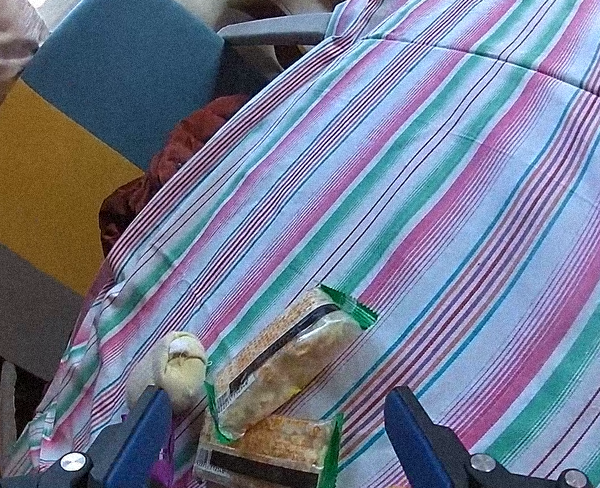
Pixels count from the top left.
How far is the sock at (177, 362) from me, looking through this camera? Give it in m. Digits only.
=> 0.229
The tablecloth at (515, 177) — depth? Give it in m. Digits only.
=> 0.185
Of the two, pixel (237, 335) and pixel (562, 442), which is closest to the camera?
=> pixel (562, 442)
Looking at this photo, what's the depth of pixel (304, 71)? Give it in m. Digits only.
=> 0.393
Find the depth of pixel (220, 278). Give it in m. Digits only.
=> 0.293
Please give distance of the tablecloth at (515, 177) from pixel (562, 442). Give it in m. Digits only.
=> 0.148
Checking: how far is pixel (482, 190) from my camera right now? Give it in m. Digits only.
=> 0.197
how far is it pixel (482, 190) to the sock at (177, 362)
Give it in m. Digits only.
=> 0.232
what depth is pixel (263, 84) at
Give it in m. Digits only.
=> 0.815
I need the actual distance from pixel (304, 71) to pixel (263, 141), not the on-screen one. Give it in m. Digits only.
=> 0.117
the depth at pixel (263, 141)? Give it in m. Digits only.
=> 0.357
